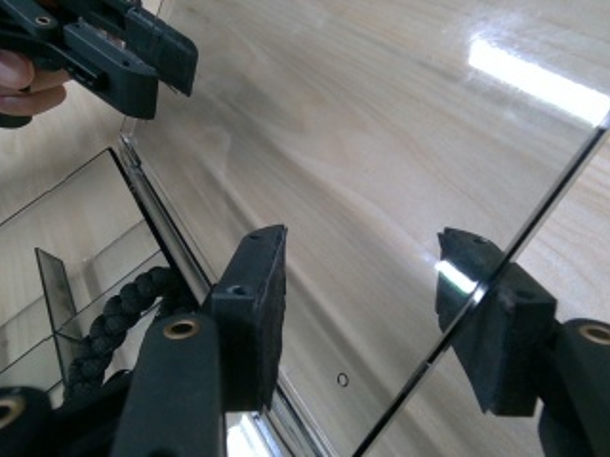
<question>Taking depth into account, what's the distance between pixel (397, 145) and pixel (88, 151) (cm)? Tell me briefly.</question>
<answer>Around 22.3 cm, point to point.</answer>
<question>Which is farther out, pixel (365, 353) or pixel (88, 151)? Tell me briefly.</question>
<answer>I think pixel (88, 151).</answer>
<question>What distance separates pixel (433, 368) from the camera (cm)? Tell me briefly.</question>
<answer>Estimated at 13.8 cm.</answer>
